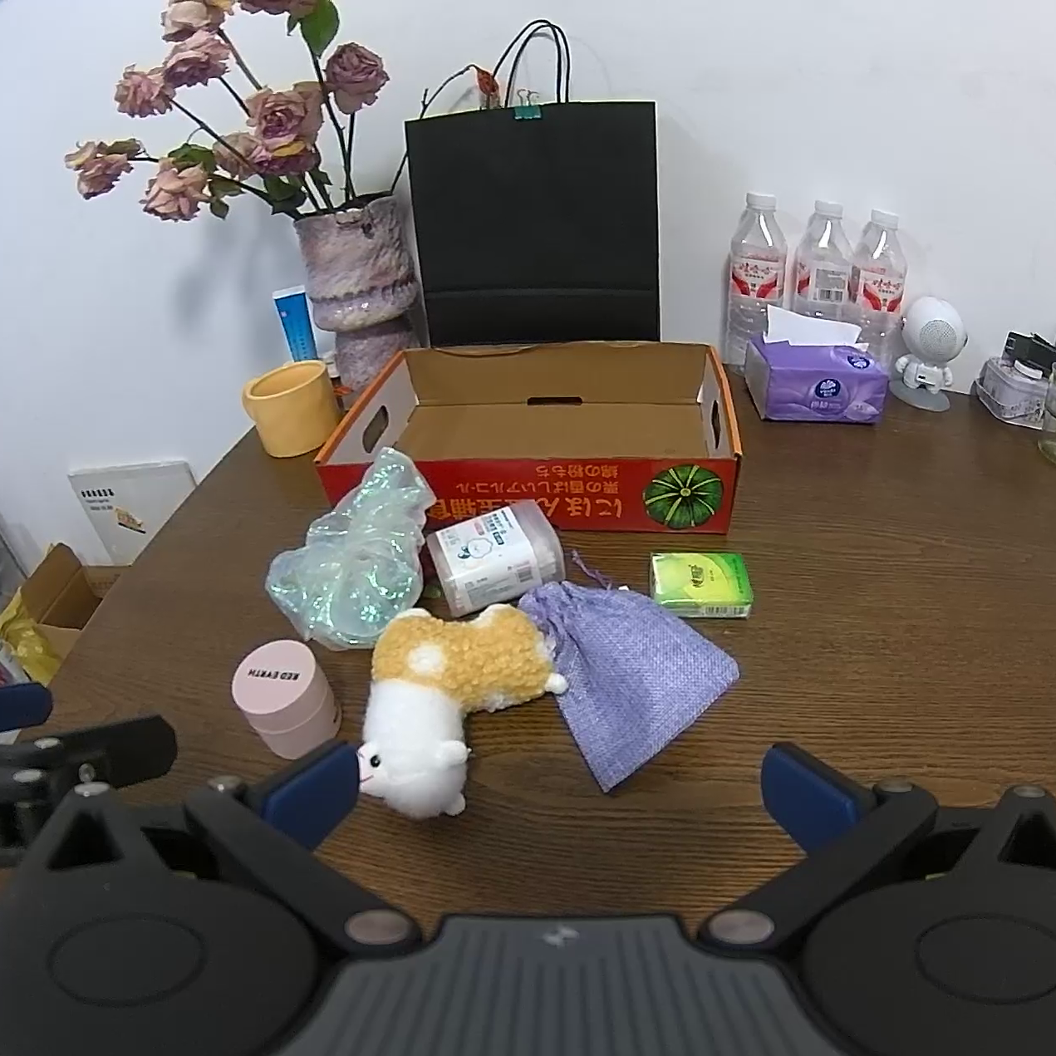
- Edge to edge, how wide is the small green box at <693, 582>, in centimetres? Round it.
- ~7 cm
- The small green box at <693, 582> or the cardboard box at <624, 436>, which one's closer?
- the small green box
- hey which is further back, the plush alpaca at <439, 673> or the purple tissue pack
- the purple tissue pack
